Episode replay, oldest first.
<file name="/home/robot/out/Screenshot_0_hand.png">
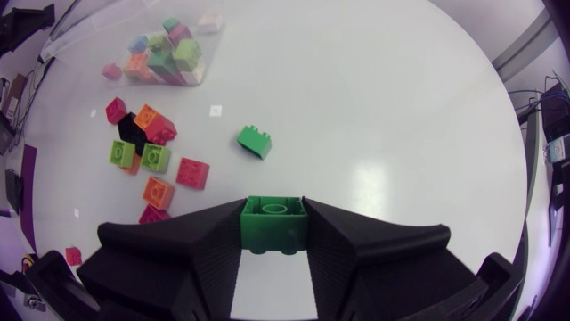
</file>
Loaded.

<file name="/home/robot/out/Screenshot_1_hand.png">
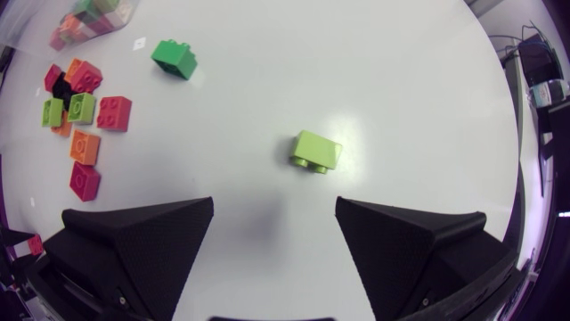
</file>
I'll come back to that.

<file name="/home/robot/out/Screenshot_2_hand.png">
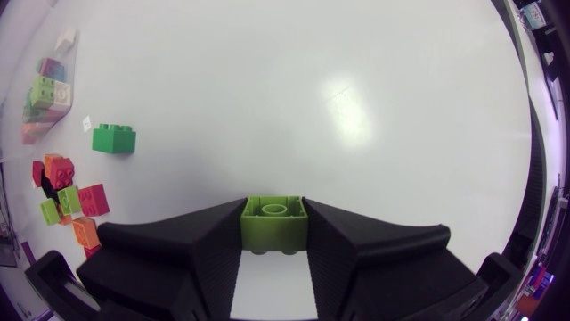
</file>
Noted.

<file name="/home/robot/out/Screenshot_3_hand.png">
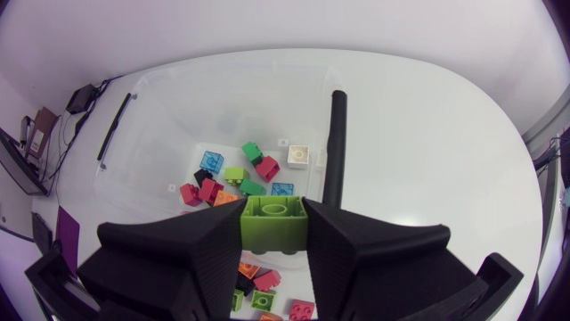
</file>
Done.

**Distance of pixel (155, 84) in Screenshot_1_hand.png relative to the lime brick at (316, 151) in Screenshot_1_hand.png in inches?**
approx 6.4 inches

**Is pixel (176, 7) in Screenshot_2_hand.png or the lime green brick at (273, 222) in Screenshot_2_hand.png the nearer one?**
Should be the lime green brick at (273, 222) in Screenshot_2_hand.png.

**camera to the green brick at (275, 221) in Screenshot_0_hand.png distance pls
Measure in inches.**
It's about 3.4 inches away.

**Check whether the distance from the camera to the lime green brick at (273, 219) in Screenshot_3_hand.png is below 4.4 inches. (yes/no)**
Yes

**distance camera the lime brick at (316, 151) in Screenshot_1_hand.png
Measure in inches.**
Somewhere near 5.5 inches.

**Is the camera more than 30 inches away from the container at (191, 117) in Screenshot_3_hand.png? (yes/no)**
No

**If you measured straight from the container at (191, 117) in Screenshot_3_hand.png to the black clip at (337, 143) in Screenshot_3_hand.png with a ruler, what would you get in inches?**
About 10.0 inches.

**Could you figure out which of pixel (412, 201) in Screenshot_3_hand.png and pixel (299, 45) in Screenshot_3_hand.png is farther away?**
Pixel (299, 45) in Screenshot_3_hand.png, it's more distant.

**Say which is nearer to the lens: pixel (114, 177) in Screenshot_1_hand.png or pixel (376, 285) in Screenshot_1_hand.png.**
Pretty sure it's pixel (376, 285) in Screenshot_1_hand.png.

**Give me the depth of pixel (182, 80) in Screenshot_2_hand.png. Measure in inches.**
Estimated at 5.9 inches.

